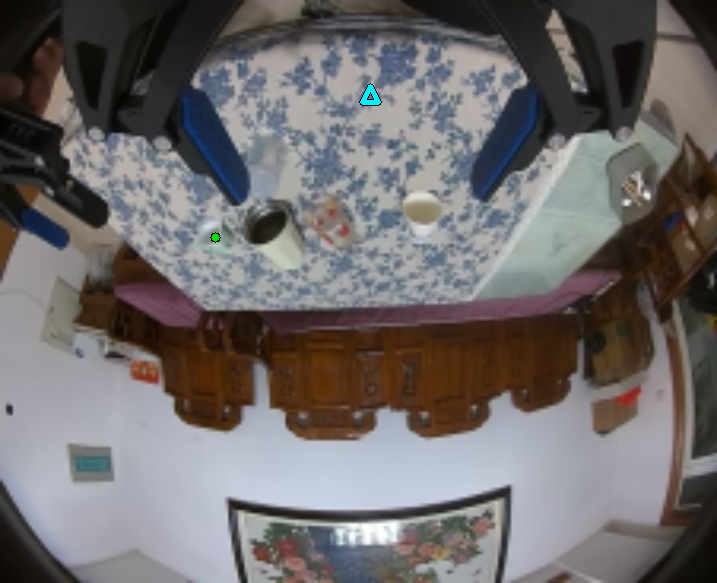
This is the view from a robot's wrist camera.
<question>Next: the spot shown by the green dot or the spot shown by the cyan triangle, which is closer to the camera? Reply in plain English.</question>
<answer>It looks like the spot shown by the cyan triangle is nearer.</answer>
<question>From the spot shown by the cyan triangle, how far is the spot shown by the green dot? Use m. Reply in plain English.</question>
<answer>I get 0.381 m.</answer>
